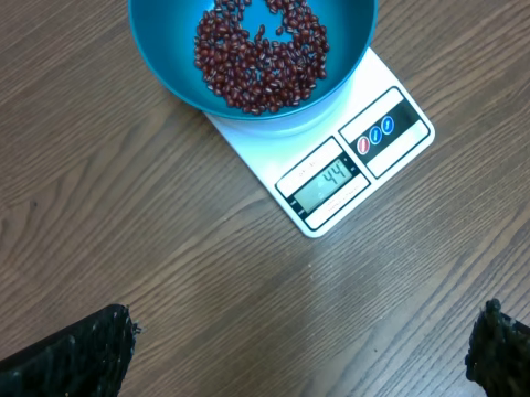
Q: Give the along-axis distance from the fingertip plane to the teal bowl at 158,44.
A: About 0.208 m along the axis.
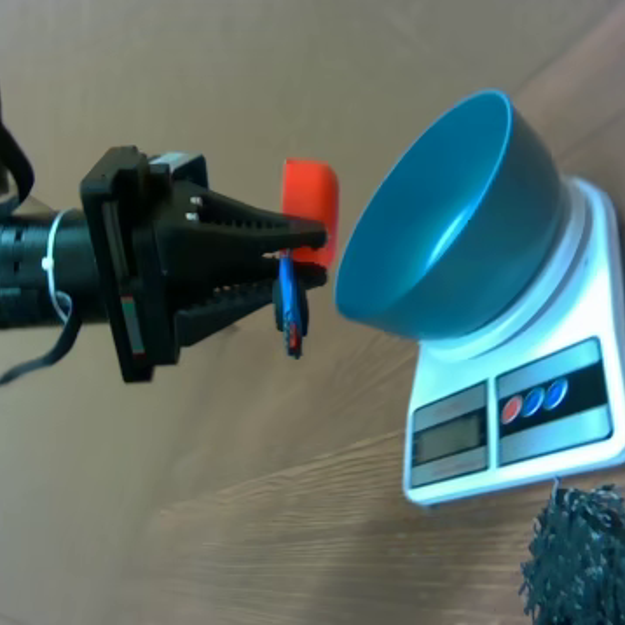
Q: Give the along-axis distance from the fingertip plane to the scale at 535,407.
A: About 0.178 m along the axis.
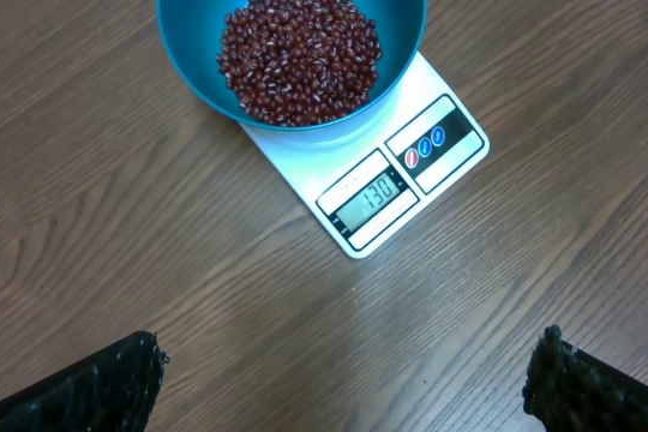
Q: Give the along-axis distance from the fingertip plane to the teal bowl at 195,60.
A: About 0.211 m along the axis.
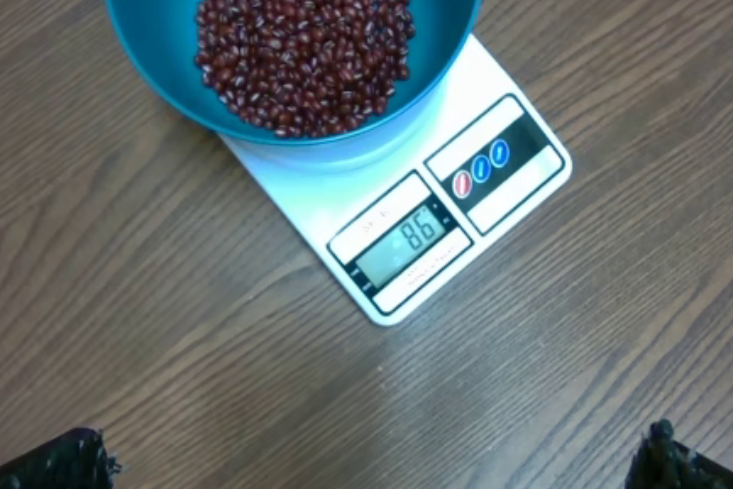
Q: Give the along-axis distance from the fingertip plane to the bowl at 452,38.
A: About 0.209 m along the axis.
